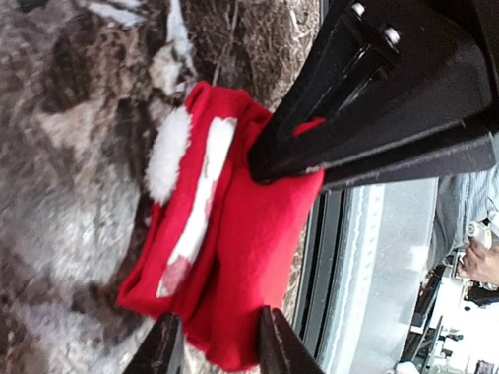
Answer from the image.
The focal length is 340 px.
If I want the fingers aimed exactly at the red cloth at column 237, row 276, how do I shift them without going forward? Right by 0.5 centimeters and up by 1.4 centimeters
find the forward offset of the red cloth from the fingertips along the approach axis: 0.6 centimeters
